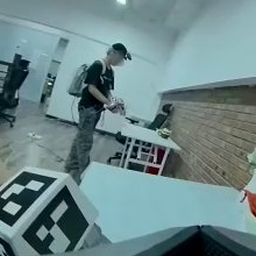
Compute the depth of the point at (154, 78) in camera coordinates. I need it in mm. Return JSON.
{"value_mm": 4181}
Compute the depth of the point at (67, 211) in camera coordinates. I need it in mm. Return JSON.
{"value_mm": 140}
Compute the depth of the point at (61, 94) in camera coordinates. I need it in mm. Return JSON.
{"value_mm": 4461}
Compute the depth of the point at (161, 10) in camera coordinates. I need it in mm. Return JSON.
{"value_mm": 3544}
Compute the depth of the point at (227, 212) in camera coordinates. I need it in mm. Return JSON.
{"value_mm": 588}
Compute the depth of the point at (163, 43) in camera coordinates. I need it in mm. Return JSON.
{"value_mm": 4104}
